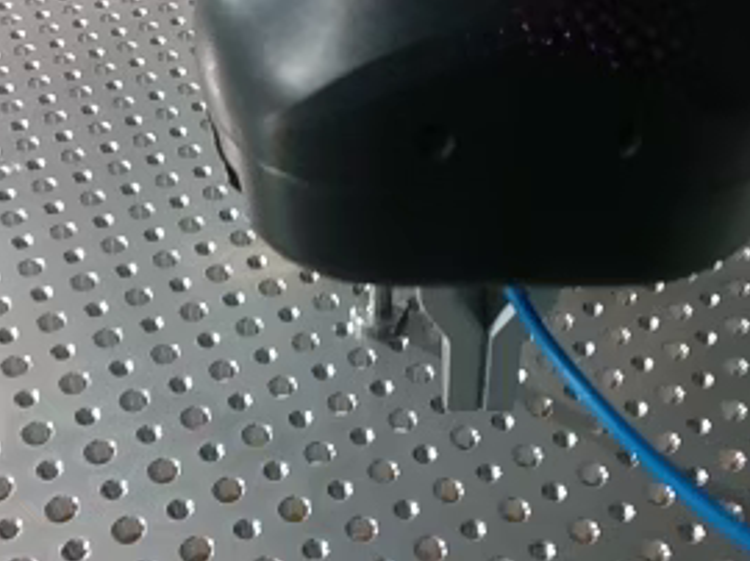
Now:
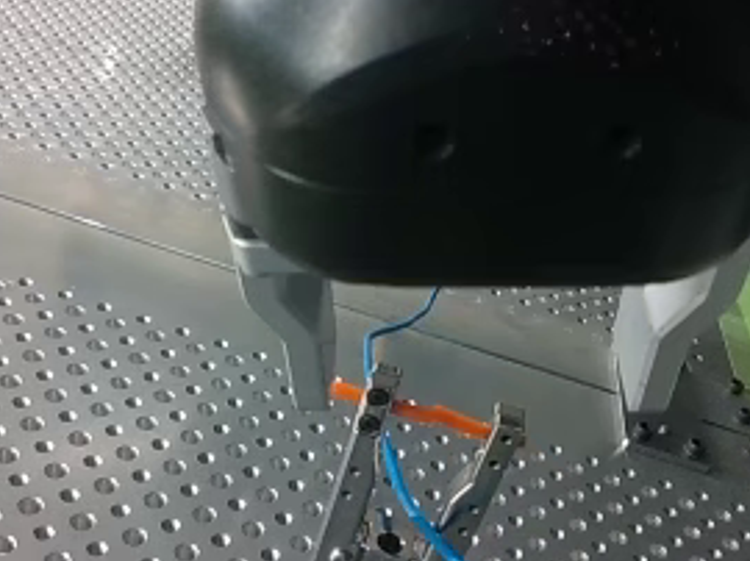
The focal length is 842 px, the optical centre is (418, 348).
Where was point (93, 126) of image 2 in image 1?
out of view
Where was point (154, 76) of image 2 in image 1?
out of view
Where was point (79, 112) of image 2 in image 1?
out of view
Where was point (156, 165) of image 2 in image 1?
out of view
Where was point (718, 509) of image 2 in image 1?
out of view
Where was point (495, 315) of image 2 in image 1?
out of view
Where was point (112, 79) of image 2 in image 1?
out of view
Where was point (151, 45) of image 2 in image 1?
out of view
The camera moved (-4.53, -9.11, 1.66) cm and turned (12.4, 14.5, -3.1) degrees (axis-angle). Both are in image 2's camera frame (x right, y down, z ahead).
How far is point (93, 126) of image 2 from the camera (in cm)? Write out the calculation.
Same point in image 1: out of view, so can't triangulate
Depth ≈ 57.1 cm
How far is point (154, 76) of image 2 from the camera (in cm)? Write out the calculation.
Same point in image 1: out of view, so can't triangulate
Depth ≈ 66.7 cm
